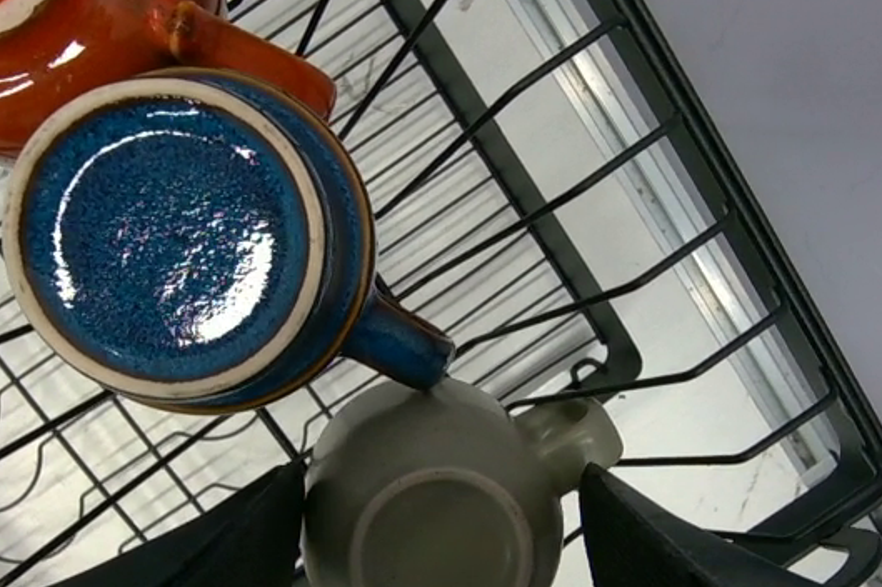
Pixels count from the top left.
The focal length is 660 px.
1. Is the blue cup at (x=190, y=227) or the dish rack at (x=569, y=217) located closer to the gripper's fingertips?
the blue cup
2. is the orange mug on the right or left of the robot hand in this shot?
left
3. For a robot that picked up the dish rack at (x=569, y=217), which way would it carry it to reach the beige cup at (x=435, y=522), left or right in the frame?
left
